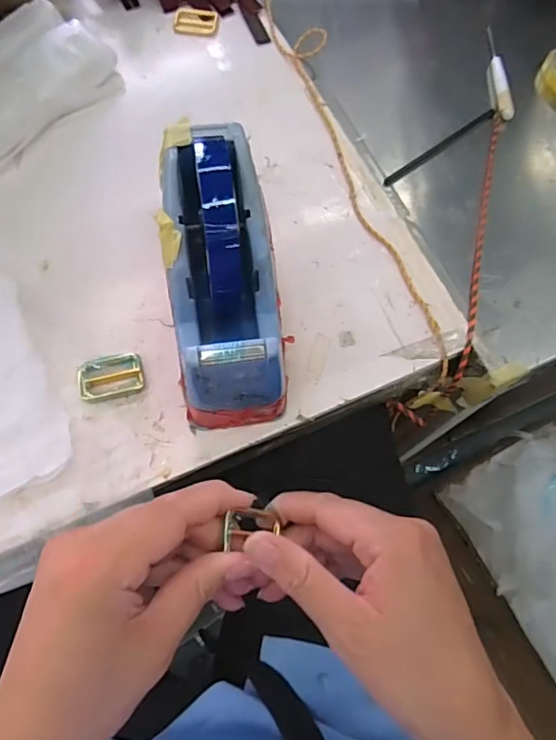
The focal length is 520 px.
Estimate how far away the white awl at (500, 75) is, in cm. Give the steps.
Opposite edges: (486, 29), (509, 121)
Physical size ≈ 9.6 cm
Size in the image = √((509 − 486)² + (121 − 29)²) = 95 px
Distance from the camera = focal length × physical size / size in the image = 520 × 9.6 / 95 = 52.5 cm
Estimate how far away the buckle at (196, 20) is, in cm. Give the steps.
Opposite edges: (173, 19), (219, 25)
Physical size ≈ 4.7 cm
Size in the image = √((219 − 173)² + (25 − 19)²) = 46 px
Distance from the camera = focal length × physical size / size in the image = 520 × 4.7 / 46 = 53.1 cm
